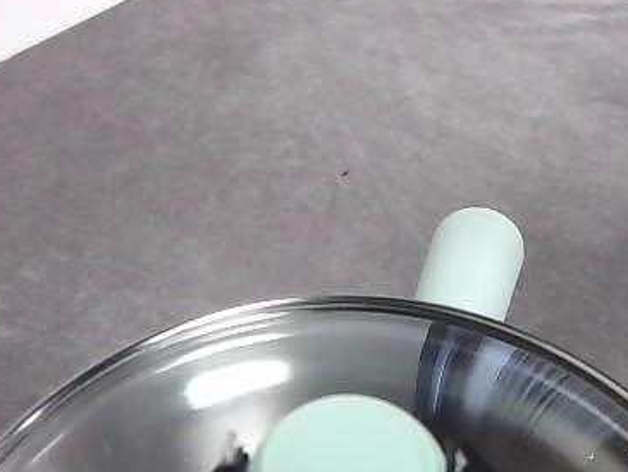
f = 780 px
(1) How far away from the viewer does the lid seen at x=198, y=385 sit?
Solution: The lid seen at x=198, y=385 lies at roughly 180 millimeters from the camera.
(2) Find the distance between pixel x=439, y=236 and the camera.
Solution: The camera is separated from pixel x=439, y=236 by 260 millimeters.
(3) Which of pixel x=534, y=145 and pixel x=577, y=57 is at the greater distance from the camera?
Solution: Ranking pixel x=534, y=145 and pixel x=577, y=57 by depth, the farther comes out as pixel x=577, y=57.
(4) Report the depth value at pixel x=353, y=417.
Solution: From where the picture was taken, pixel x=353, y=417 is about 118 millimeters away.
